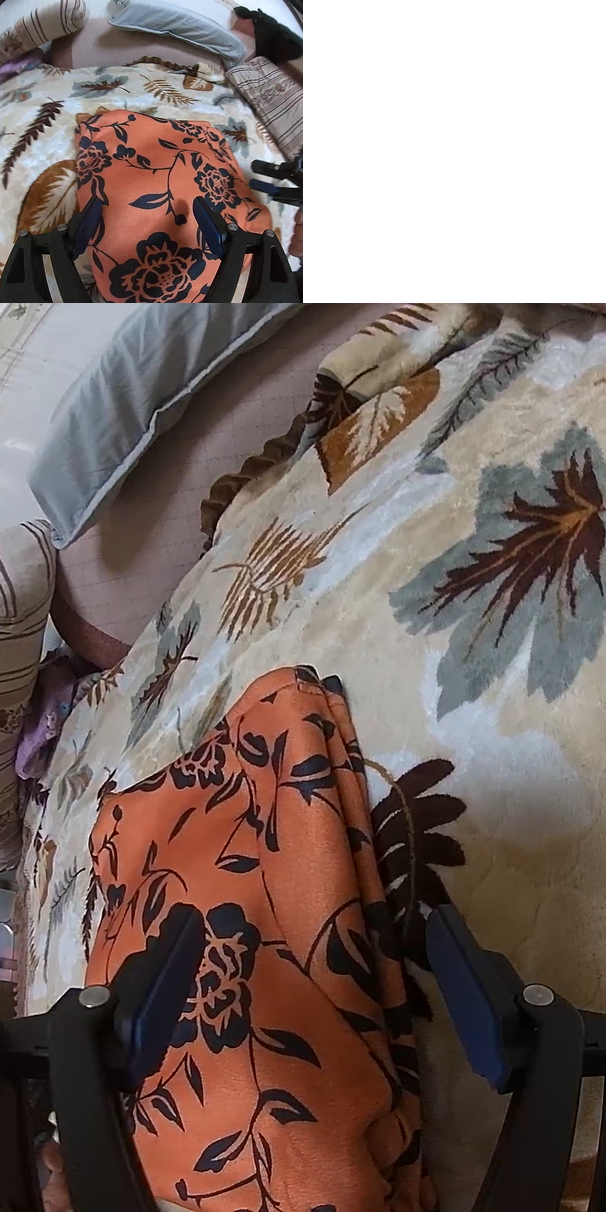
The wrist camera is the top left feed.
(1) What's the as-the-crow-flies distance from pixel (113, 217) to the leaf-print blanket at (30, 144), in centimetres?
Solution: Roughly 21.0 centimetres
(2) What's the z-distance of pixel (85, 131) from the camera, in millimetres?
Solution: Roughly 175 millimetres
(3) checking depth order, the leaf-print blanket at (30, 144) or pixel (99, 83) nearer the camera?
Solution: The leaf-print blanket at (30, 144)
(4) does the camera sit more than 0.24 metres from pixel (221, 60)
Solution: Yes
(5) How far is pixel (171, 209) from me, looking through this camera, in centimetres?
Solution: Roughly 12.3 centimetres
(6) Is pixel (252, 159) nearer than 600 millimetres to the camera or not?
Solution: Yes
